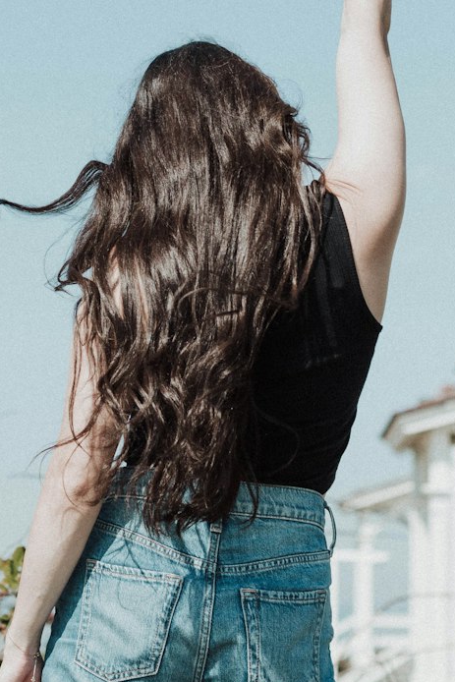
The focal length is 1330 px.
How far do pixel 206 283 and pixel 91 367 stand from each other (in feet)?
0.70

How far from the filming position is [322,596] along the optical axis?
2.02m

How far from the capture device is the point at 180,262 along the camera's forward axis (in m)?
1.94

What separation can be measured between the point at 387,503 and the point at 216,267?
68.8 ft

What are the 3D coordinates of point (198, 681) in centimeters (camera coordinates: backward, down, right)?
(-194, 48, -4)

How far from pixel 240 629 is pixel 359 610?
1351 cm

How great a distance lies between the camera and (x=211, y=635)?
1.92 m

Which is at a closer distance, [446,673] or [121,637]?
[121,637]

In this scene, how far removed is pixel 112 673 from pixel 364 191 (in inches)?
30.7

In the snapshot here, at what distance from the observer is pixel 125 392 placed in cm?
192

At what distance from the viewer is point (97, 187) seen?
81.6 inches

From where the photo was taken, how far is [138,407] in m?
1.93

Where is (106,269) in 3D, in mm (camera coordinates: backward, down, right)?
(-1982, -106, -180)

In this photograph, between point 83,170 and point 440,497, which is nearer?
point 83,170

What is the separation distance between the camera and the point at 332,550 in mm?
2132

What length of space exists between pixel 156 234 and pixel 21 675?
711mm

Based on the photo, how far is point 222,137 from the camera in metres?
2.01

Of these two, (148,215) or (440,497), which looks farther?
(440,497)

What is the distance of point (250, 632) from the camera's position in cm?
193

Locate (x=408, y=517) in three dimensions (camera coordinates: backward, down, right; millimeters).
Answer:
(-19925, 2575, 2655)
